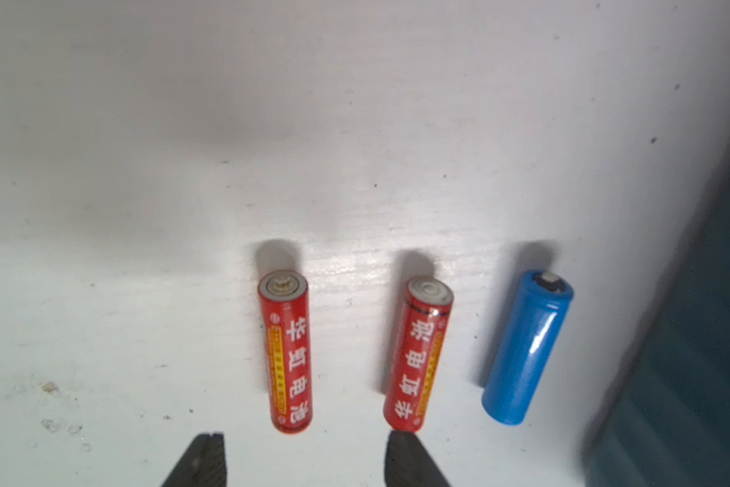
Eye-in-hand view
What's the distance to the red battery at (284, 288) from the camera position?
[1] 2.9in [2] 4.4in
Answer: 2
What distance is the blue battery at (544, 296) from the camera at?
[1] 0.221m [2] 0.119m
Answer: 2
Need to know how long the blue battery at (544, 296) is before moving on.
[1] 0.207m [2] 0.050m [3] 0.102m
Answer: 2
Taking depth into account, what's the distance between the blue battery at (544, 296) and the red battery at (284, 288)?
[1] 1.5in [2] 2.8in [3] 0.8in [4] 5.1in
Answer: 2
